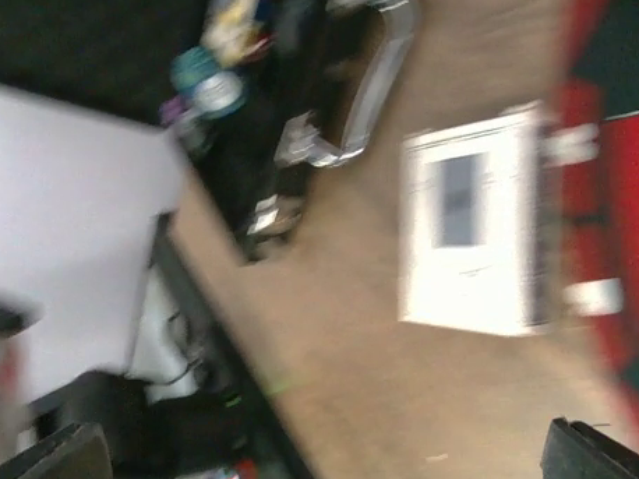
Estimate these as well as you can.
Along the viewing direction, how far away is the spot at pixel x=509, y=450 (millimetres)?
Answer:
Depth: 235 millimeters.
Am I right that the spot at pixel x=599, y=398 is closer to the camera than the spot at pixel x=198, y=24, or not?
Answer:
yes
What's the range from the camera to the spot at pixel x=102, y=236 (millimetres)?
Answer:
About 642 millimeters.
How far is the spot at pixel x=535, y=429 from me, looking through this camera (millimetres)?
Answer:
It's 225 millimeters away.
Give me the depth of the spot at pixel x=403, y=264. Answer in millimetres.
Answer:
296 millimeters or so.
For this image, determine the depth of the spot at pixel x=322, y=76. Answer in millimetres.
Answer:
The depth is 327 millimeters.
